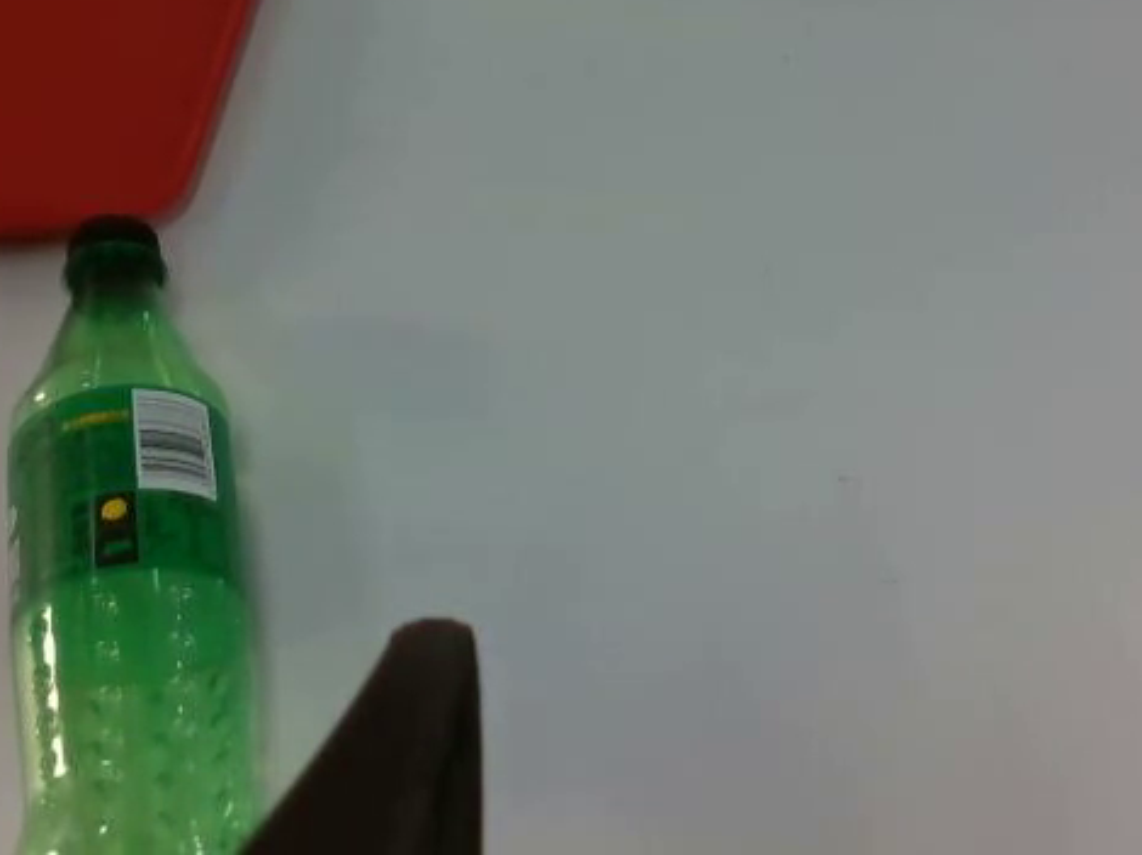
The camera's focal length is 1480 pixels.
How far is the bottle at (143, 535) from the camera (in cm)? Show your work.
Actual size ≈ 5.8 cm
Opposite edges: (9, 539), (235, 533)
Size in the image = √((235 − 9)² + (539 − 533)²) = 226 px
Depth = focal length × actual size ÷ size in the image = 1480 × 5.8 ÷ 226 = 38.0 cm
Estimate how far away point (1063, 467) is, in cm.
45.6
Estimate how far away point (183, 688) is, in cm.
36.8
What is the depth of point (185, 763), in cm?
36.2
